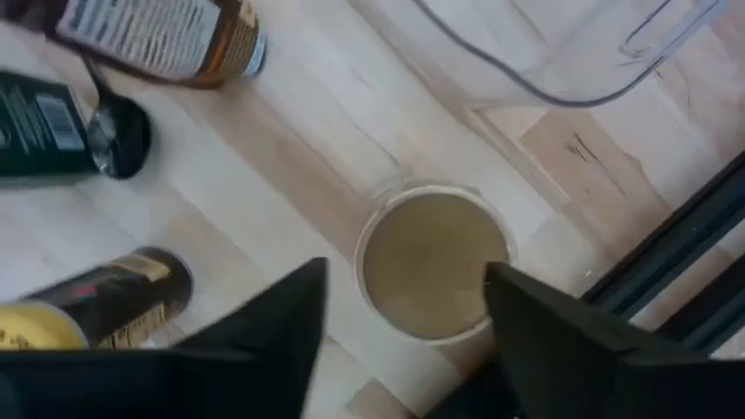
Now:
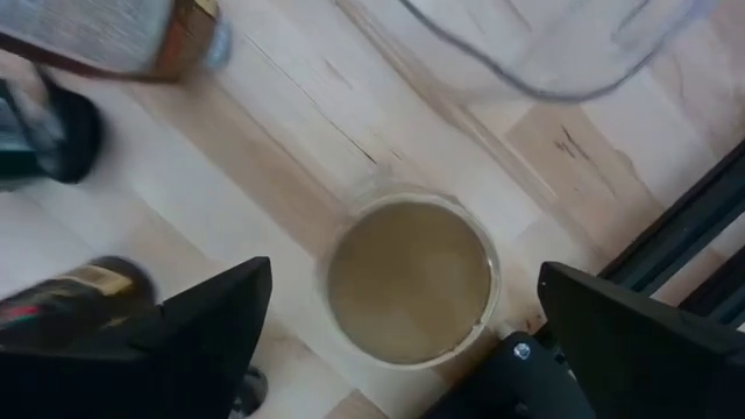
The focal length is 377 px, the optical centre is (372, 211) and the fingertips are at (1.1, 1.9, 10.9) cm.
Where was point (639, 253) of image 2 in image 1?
[651, 249]
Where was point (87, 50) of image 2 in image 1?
[148, 59]
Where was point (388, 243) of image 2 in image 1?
[418, 230]
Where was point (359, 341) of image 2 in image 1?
[391, 318]
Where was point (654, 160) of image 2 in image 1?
[663, 164]
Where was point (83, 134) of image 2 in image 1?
[136, 135]
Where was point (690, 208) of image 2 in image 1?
[699, 209]
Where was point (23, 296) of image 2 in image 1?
[84, 278]
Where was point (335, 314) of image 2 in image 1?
[370, 297]
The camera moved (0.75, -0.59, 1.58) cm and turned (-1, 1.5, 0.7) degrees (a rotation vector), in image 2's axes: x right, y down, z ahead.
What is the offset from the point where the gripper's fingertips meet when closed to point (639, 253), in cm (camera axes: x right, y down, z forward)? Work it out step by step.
In image 1: (651, 249)
Lens distortion: small, but there's too little parallax to triangulate reliably
Depth: about 22.8 cm
Right of the camera: about 16.4 cm
Down from the camera: about 2.5 cm
Offset = (right, down, depth) - fingertips = (16.4, 2.5, 22.8) - (1.1, 1.9, 10.9) = (15.3, 0.6, 11.9) cm
Would the fingertips close on that exact spot? no
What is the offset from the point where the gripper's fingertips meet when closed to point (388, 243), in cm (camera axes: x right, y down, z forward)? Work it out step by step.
In image 1: (418, 230)
Lens distortion: small
Without the rotation = (418, 230) rotated by (1, -1.5, -0.7) degrees = (408, 223)
Shift in x = 408 - 388 = 20 px
Pixels from centre = 408 - 372 = 36 px
Depth = (focal length * move right - pixels from centre * move ahead) / shift = (377 * 0.75 - 36 * 1.58) / 20 = (282.75 - 56.88) / 20 = 225.87 / 20 = 11.3 cm
Right of the camera = (x - centre x) * depth / focal length = (388 - 372) * 11.3 / 377 = 0.5 cm
Down from the camera = (y - centre y) * depth / focal length = (243 - 211) * 11.3 / 377 = 1.0 cm
Offset = (right, down, depth) - fingertips = (0.5, 1.0, 11.3) - (1.1, 1.9, 10.9) = (-0.6, -0.9, 0.4) cm
Would the fingertips close on that exact spot? maybe
